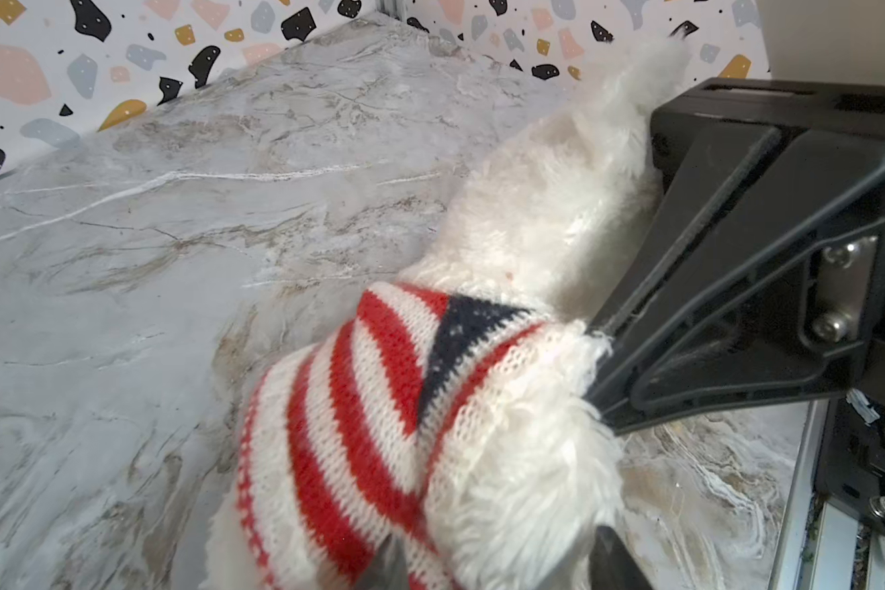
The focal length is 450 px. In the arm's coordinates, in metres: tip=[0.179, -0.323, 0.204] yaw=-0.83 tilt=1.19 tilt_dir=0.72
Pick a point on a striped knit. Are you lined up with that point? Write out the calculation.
Striped knit: at (356, 407)
Spot straight below the gripper: (493, 565)
Gap right in the picture ≈ -0.034 m
Gap up in the picture ≈ 0.031 m
Picture right, in the arm's axes = (cos(yaw), sin(yaw)) = (cos(-0.83), sin(-0.83)) = (0.675, -0.738)
Picture up, in the arm's axes = (-sin(yaw), cos(yaw)) = (0.738, 0.675)
Move = gap right · picture right + gap up · picture up = -0.034 · (0.675, -0.738) + 0.031 · (0.738, 0.675) = (0.000, 0.046) m
New position = tip + move = (0.179, -0.323) + (0.000, 0.046) = (0.179, -0.277) m
Distance to move = √(0.000² + 0.046²) = 0.046 m
Lined up (within 0.02 m)? 0.046 ≥ 0.02, so no
